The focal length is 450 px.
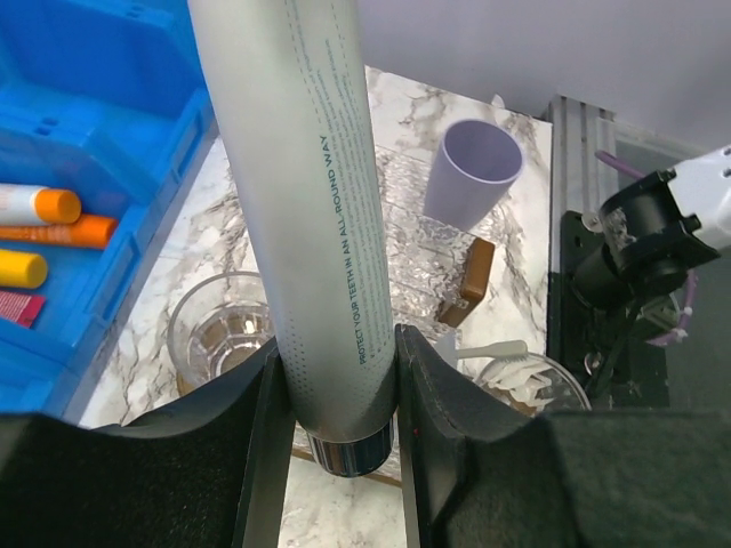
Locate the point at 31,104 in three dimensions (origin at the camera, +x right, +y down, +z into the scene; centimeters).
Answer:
(-35.3, -18.3, 46.2)

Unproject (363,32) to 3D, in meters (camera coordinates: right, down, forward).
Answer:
(-0.008, -0.337, 0.605)

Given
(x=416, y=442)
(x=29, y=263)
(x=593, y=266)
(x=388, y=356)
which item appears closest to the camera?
(x=416, y=442)

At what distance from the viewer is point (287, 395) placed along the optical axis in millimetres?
116

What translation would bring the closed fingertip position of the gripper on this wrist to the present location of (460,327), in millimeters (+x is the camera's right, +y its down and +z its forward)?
(96, 27, 285)

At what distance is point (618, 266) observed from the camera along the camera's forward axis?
1.252 feet

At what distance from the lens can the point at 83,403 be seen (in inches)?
13.43

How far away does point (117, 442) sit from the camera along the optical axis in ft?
0.138

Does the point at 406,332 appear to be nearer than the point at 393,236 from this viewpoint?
Yes

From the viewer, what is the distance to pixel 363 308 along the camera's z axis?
4.15 inches

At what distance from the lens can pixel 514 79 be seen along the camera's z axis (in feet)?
2.027

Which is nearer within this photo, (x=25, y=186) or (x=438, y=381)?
(x=438, y=381)

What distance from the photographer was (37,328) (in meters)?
0.359

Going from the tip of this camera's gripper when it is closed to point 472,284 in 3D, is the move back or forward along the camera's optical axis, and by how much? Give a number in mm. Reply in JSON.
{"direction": "forward", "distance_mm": 219}

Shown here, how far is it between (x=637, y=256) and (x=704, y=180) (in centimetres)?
7.1

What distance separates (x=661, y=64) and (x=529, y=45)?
0.546ft

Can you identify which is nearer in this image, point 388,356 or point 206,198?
point 388,356

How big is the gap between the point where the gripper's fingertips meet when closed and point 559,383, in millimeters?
214

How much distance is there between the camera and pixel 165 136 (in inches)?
18.69

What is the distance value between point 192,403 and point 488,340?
0.381m

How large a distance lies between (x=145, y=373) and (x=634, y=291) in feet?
1.395

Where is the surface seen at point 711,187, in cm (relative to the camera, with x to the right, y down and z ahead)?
(25.6, -6.9, 33.2)

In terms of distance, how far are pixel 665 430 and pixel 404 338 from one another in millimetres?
96

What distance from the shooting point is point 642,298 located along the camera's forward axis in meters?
0.392

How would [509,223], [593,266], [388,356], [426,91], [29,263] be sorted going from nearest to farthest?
[388,356] < [29,263] < [593,266] < [509,223] < [426,91]

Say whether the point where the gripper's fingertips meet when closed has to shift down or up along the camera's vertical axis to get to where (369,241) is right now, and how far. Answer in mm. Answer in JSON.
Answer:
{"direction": "up", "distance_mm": 27}

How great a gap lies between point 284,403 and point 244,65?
7.7 cm
